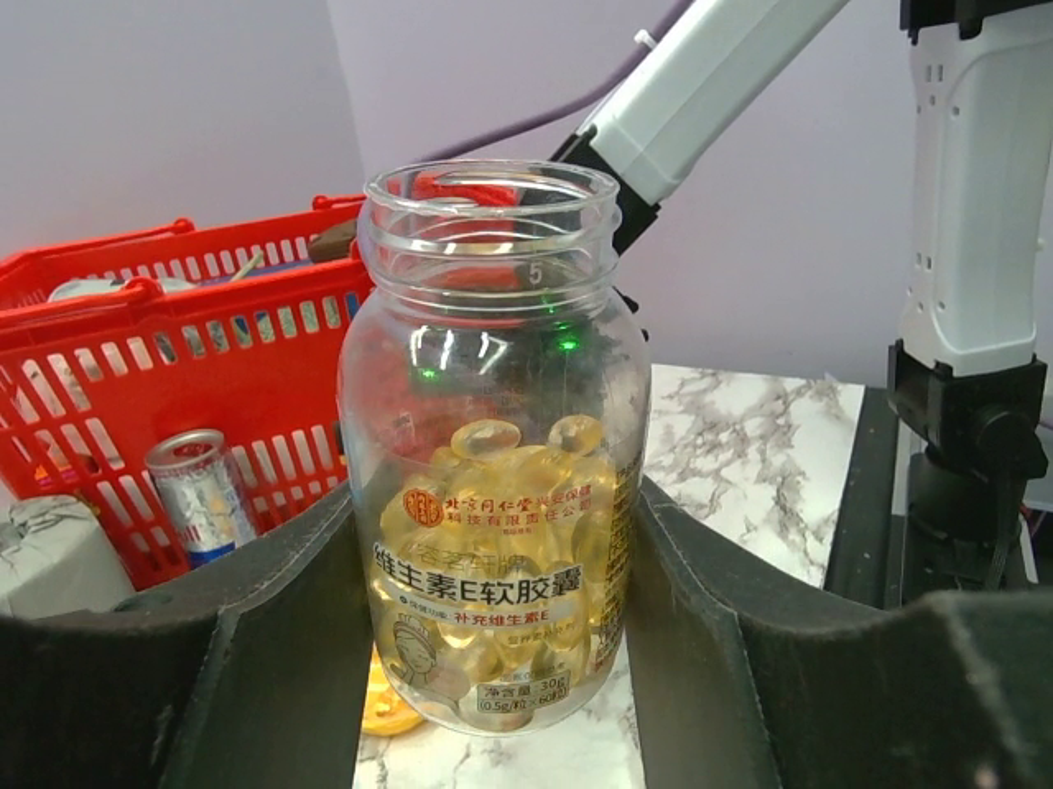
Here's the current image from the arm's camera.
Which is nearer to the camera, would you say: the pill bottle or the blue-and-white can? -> the pill bottle
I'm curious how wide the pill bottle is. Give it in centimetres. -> ~4.6 cm
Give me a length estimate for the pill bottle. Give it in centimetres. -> ~9.4 cm
